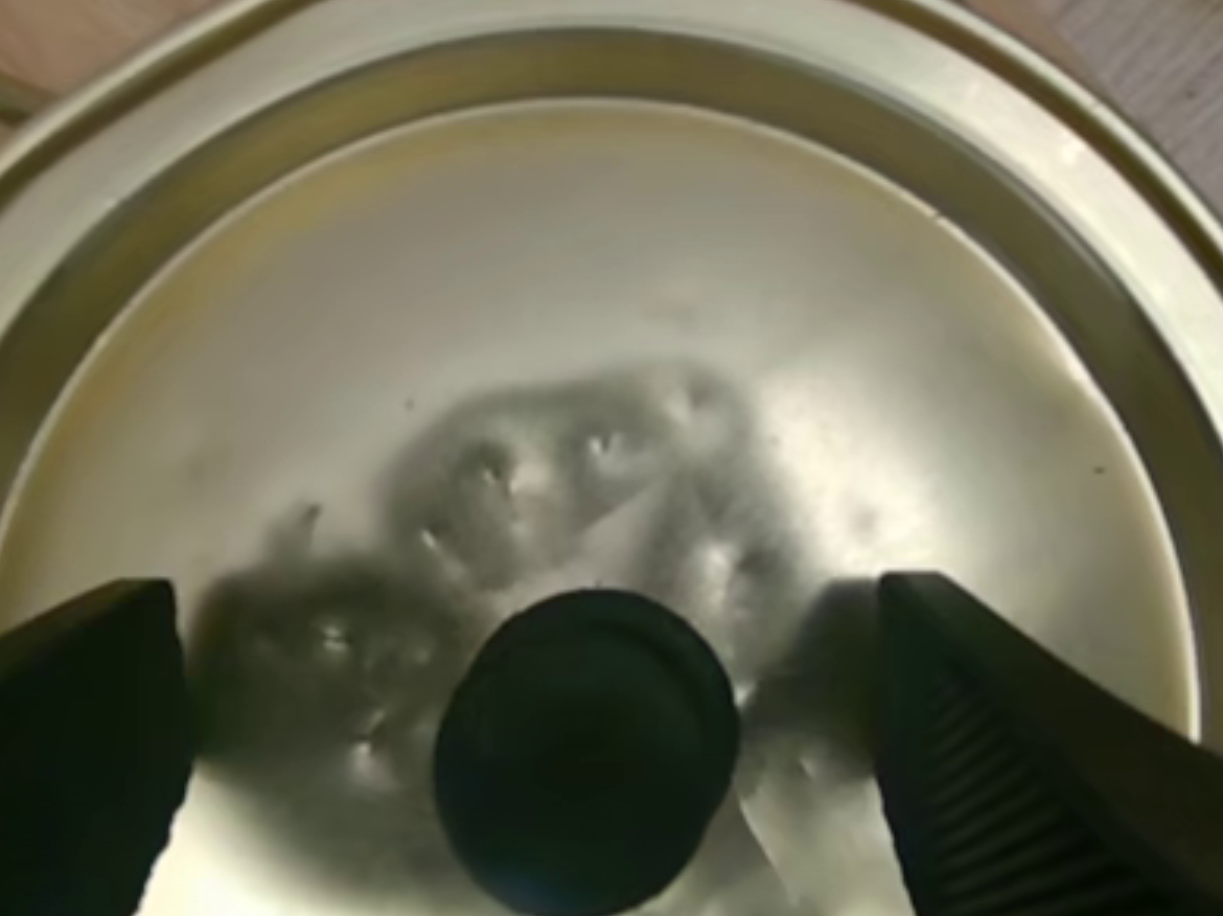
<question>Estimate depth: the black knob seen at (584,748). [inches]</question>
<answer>3.9</answer>
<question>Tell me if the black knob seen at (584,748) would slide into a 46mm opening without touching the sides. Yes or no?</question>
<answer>Yes.</answer>
